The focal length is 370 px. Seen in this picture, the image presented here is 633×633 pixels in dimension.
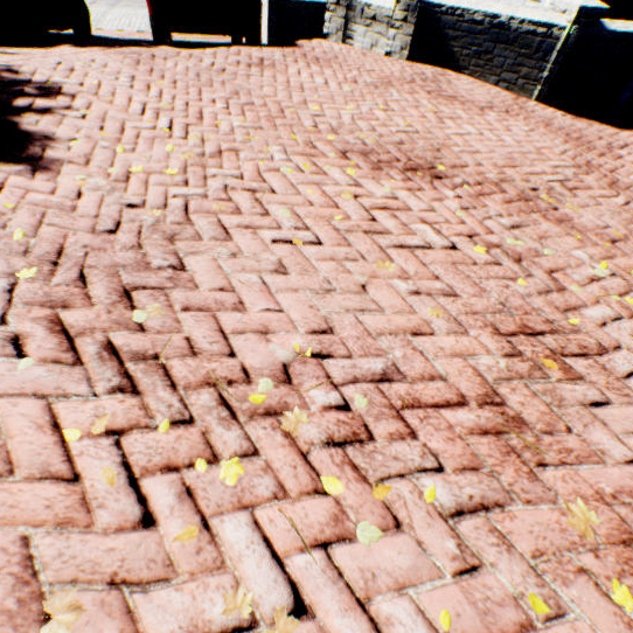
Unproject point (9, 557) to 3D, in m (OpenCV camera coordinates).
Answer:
(-1.06, 0.83, 1.21)

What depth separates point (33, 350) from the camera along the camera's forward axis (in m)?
1.74

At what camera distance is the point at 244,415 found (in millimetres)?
1711

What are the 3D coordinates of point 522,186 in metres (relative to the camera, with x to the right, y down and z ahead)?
(2.00, -1.27, 3.81)

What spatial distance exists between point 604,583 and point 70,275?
9.59ft

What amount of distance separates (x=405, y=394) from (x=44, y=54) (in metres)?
7.41

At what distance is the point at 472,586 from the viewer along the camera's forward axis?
1.41 meters

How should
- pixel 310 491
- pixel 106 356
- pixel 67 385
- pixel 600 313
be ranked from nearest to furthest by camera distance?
1. pixel 310 491
2. pixel 67 385
3. pixel 106 356
4. pixel 600 313

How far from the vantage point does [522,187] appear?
3.80 m

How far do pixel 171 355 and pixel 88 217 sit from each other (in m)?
1.37

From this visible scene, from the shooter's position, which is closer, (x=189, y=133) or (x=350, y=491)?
(x=350, y=491)

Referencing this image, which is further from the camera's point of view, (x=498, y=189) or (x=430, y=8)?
(x=430, y=8)

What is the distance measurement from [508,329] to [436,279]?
1.79 ft

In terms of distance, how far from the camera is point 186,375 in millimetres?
1796

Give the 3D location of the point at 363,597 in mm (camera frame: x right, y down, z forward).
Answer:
(166, 1006, 1325)

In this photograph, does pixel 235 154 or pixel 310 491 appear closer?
pixel 310 491

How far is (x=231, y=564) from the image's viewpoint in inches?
51.7

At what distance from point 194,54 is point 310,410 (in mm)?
6034

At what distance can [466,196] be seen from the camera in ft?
11.3

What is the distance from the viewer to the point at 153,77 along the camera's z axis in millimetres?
4661

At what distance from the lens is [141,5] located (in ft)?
52.5

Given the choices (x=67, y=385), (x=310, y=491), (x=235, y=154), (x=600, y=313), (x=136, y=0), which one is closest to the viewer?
(x=310, y=491)

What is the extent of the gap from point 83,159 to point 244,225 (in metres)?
1.64
